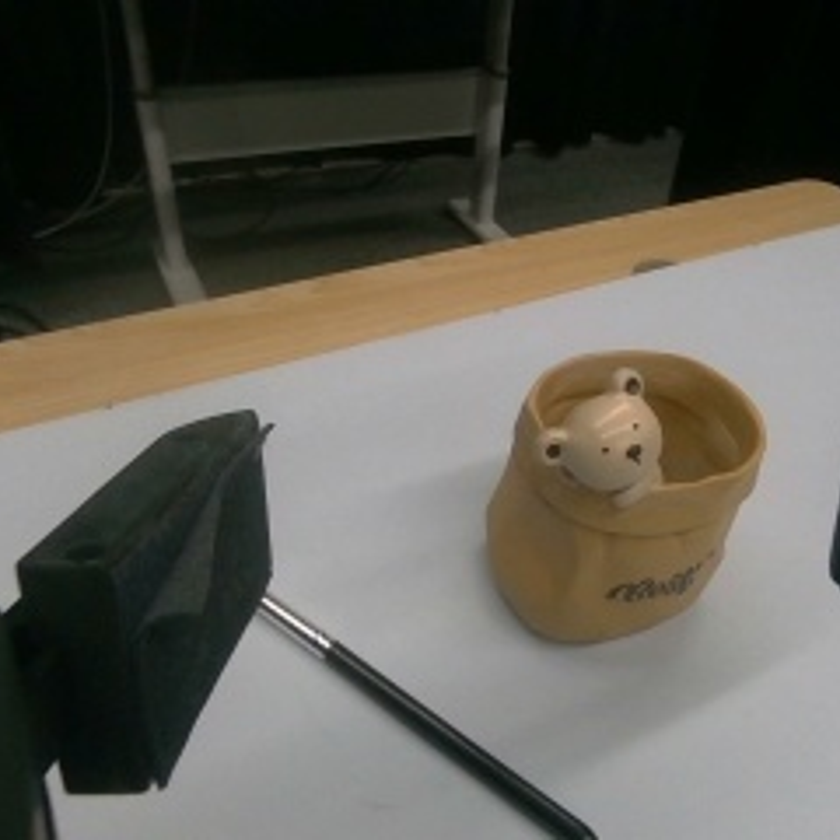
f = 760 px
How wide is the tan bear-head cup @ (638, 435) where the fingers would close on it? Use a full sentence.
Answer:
The breadth of the tan bear-head cup @ (638, 435) is about 7.2cm.
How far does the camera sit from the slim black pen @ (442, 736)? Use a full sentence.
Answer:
The camera is separated from the slim black pen @ (442, 736) by 23.2cm.
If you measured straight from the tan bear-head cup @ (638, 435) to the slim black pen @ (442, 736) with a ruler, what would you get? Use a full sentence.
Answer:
In the real scene, the tan bear-head cup @ (638, 435) and the slim black pen @ (442, 736) are separated by 11.2cm, point to point.
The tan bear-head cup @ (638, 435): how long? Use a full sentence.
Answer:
A ruler laid along the tan bear-head cup @ (638, 435) would read about 10.3cm.
